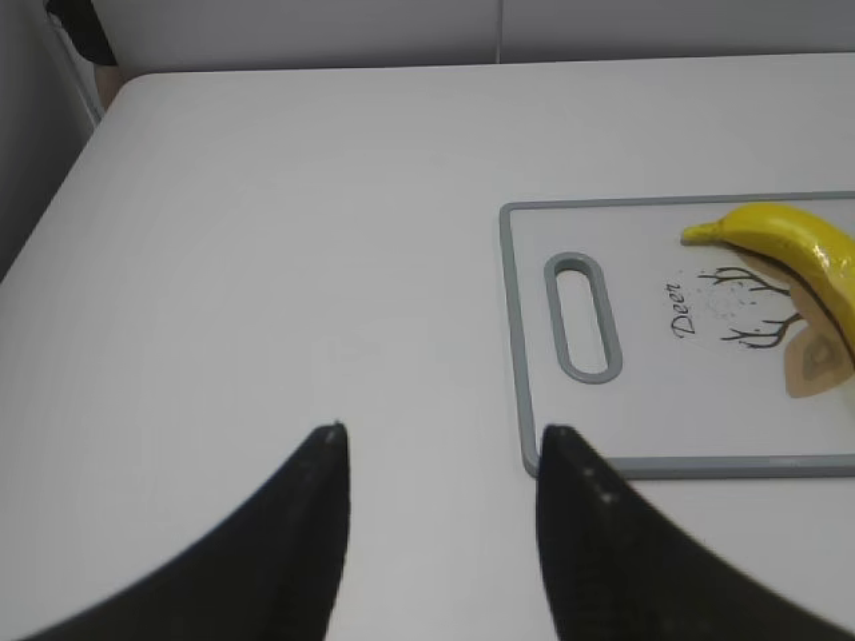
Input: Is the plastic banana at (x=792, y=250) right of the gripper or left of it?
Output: right
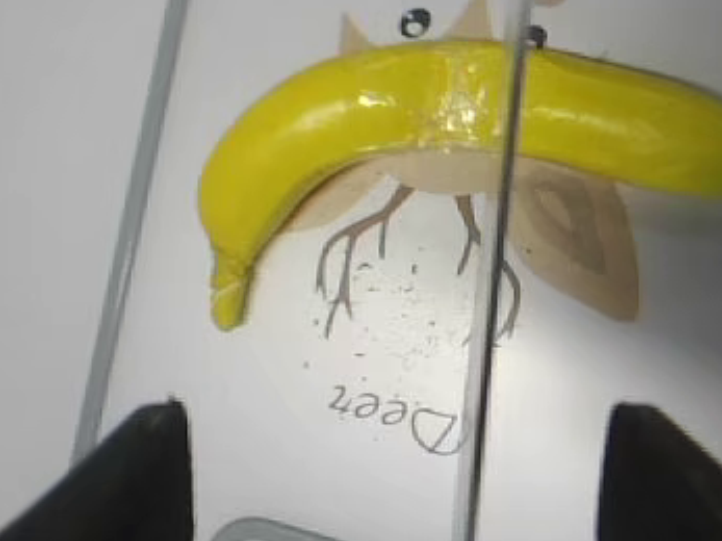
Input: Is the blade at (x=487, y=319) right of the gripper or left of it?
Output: right
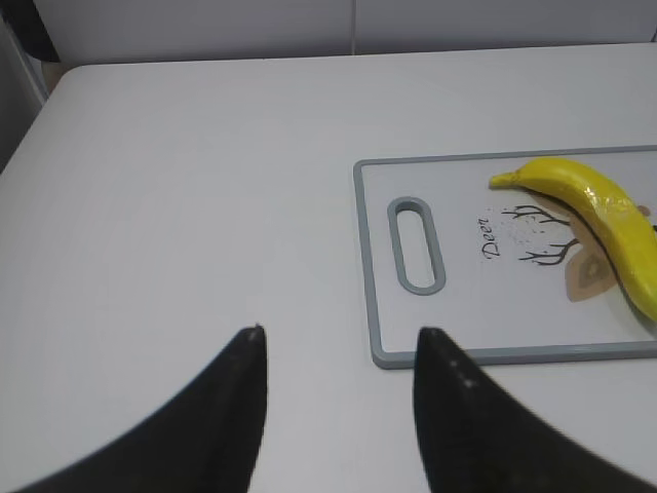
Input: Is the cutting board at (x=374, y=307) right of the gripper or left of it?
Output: right
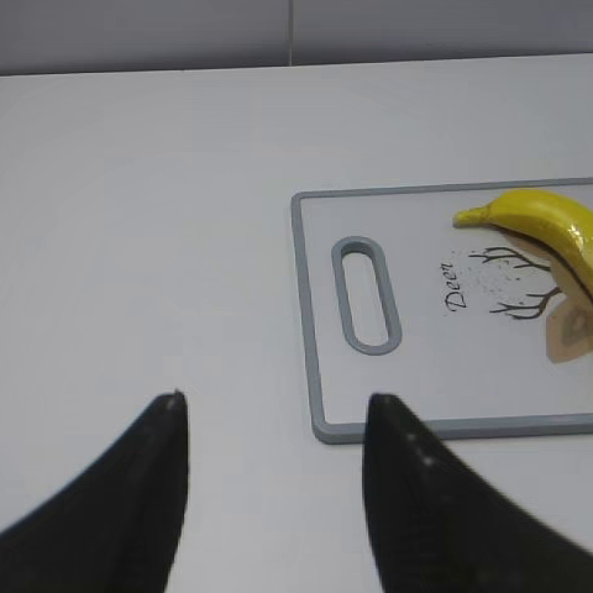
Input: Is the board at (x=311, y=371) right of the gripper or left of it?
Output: right
